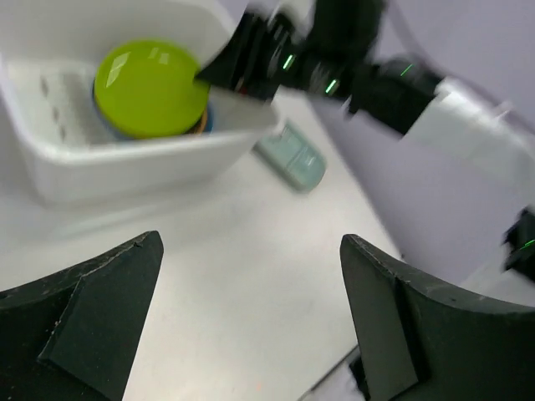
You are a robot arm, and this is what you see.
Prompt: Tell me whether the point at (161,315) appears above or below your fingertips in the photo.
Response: below

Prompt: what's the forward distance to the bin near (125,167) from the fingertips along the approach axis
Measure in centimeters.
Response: 19.1

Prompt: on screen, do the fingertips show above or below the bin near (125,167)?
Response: below

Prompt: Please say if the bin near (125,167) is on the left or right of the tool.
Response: left

